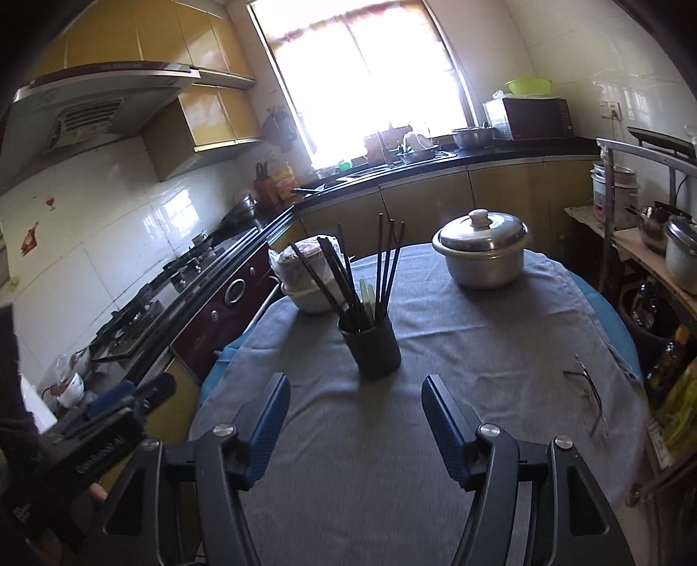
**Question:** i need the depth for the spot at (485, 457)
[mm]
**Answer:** 70

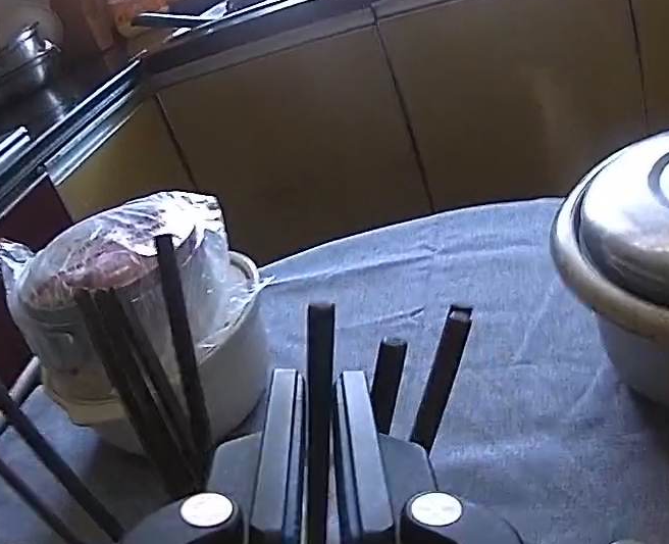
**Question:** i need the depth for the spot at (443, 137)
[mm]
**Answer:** 1065

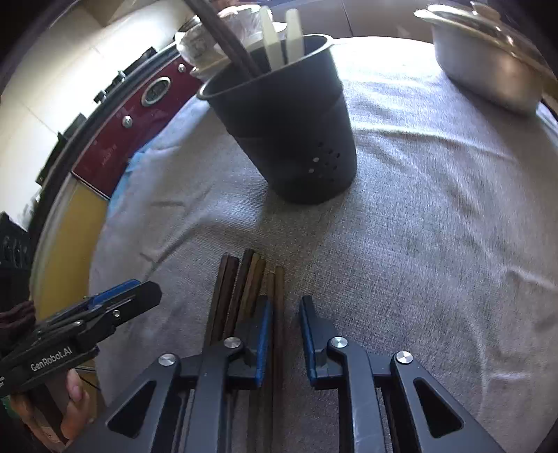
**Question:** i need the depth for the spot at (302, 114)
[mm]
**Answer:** 88

